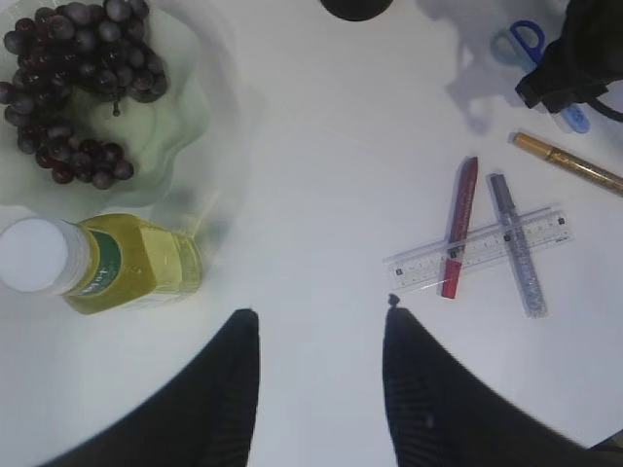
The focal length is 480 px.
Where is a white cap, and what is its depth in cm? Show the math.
Position in the image: (44, 252)
Opposite edges: (44, 219), (44, 294)
Span in pixels = 294 − 219 = 75 px
Physical span ≈ 3.8 cm
Distance from the camera = focal length × physical span / span in pixels = 480 × 3.8 / 75 = 24.3 cm
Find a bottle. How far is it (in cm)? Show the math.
Position in the image: (107, 262)
Opposite edges: (98, 216), (103, 311)
Span in pixels = √((103 − 98)² + (311 − 216)²) = 95 px
Physical span ≈ 6.0 cm
Distance from the camera = focal length × physical span / span in pixels = 480 × 6.0 / 95 = 30.3 cm
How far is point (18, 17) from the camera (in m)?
0.425
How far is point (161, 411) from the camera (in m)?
0.075
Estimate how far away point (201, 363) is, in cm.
9.1
